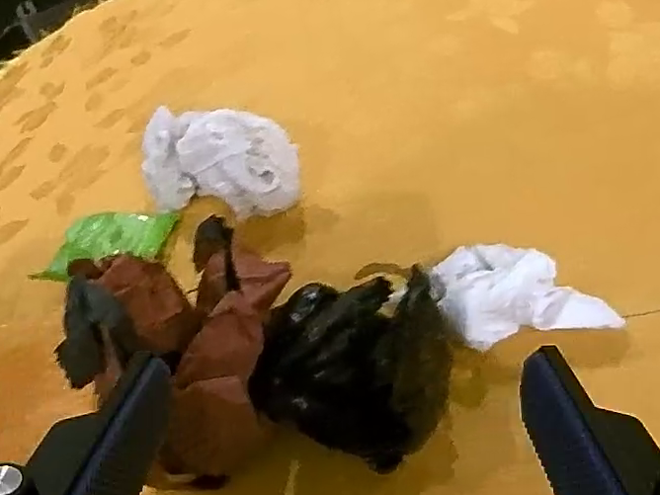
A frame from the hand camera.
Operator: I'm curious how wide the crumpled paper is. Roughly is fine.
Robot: Around 40mm, I'd say.
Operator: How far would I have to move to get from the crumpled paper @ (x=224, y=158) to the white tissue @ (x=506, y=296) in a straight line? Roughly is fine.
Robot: Approximately 134mm.
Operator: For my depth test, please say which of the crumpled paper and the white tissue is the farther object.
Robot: Probably the crumpled paper.
